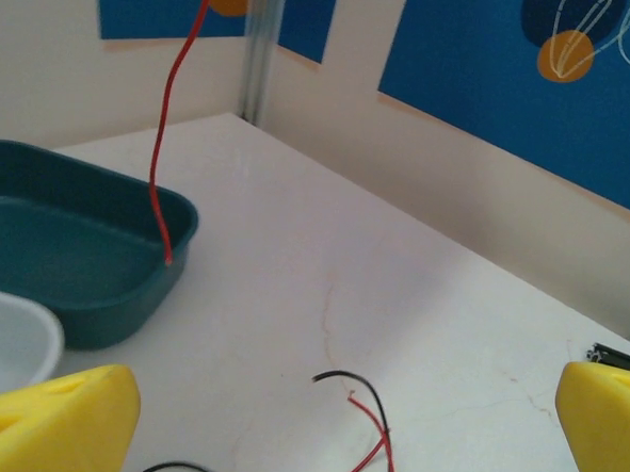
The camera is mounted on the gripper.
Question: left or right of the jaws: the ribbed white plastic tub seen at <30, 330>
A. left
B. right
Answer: A.

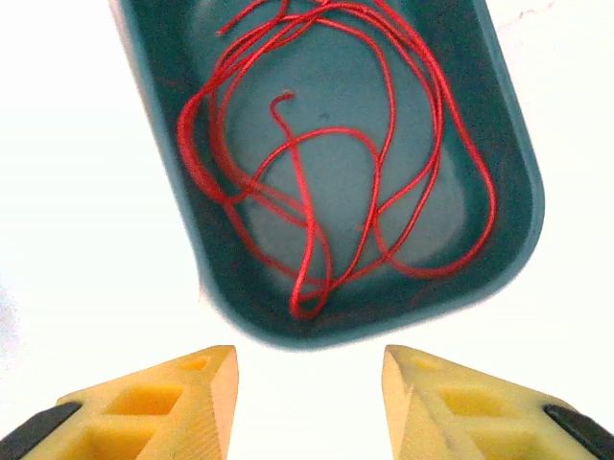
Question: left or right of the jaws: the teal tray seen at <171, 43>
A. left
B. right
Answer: A.

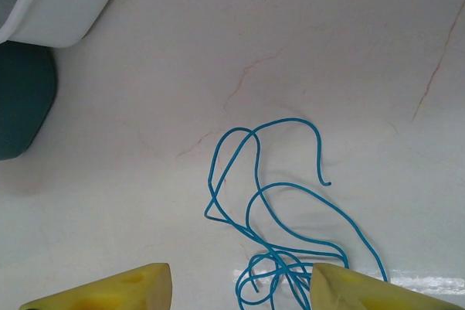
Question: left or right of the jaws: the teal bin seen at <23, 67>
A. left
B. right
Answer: A.

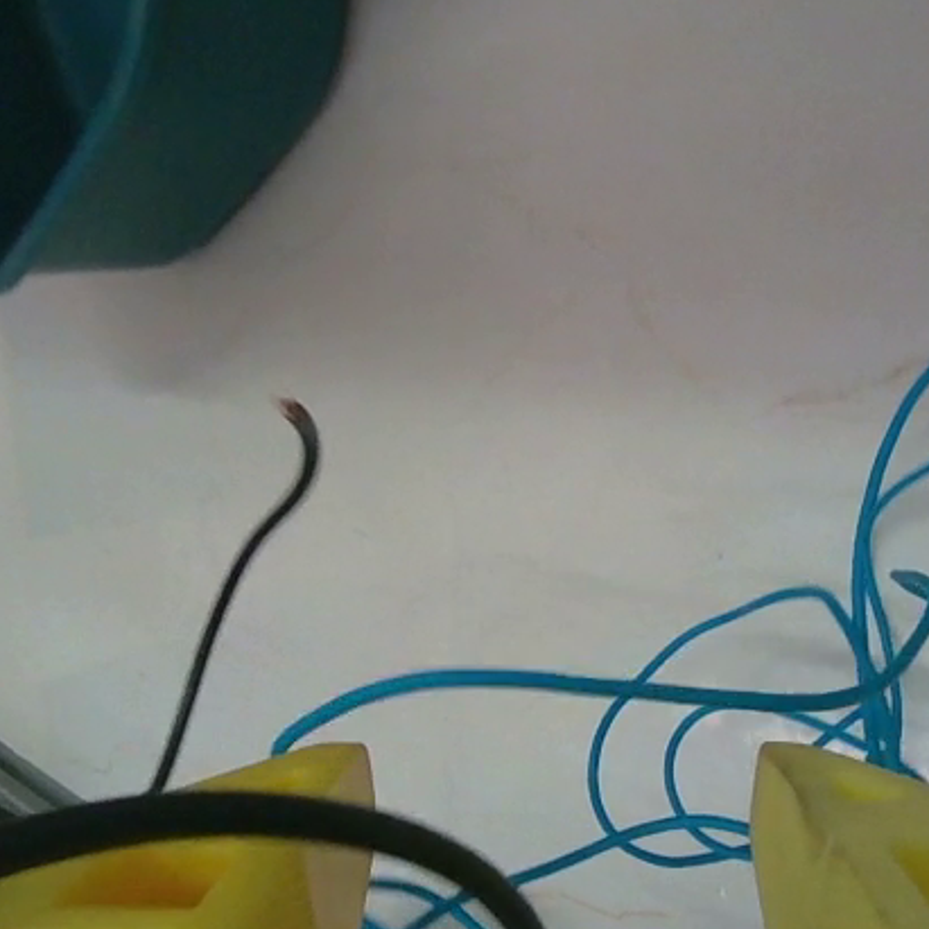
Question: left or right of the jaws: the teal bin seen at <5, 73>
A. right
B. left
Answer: B.

